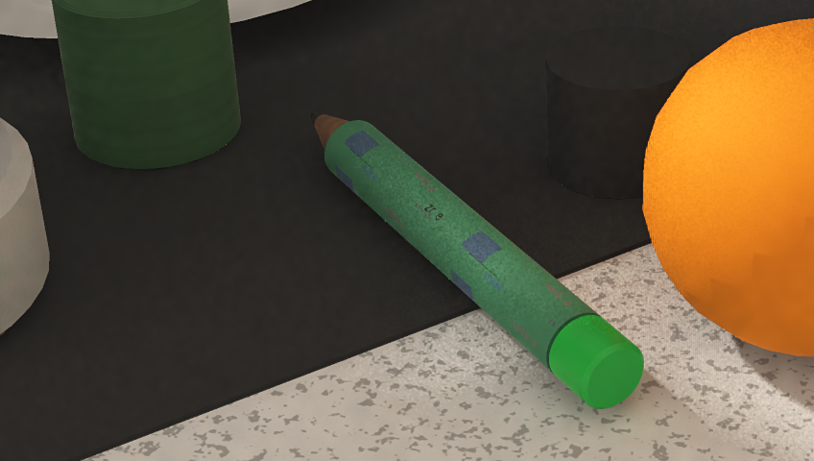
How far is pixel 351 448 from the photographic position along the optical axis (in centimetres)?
38.5

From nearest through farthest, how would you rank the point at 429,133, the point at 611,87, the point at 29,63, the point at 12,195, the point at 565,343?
the point at 565,343, the point at 12,195, the point at 611,87, the point at 429,133, the point at 29,63

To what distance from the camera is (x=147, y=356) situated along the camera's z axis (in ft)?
1.361

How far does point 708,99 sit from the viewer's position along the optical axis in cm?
38.0

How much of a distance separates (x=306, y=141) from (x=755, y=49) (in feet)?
0.504

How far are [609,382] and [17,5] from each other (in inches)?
10.34

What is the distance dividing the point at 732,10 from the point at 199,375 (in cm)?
23.1

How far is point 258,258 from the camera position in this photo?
448 millimetres

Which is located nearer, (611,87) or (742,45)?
(742,45)

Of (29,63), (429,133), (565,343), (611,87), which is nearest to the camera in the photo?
(565,343)

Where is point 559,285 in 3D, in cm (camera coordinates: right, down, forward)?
(3.4, 1.2, 40.3)

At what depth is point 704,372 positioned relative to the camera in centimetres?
40.2

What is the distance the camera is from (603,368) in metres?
0.382

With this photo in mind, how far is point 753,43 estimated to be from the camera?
1.266 ft

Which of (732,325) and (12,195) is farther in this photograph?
(12,195)

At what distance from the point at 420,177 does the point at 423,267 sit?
23 millimetres

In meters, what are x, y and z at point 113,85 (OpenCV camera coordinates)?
(-0.077, -0.038, 0.475)

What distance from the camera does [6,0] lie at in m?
0.568

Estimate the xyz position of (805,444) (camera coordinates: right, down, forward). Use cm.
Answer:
(8.3, 4.5, 37.9)

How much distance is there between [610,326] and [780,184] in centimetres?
5.0

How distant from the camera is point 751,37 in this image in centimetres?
39.0

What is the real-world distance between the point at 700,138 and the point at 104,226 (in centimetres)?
16.5

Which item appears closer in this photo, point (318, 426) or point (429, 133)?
point (318, 426)
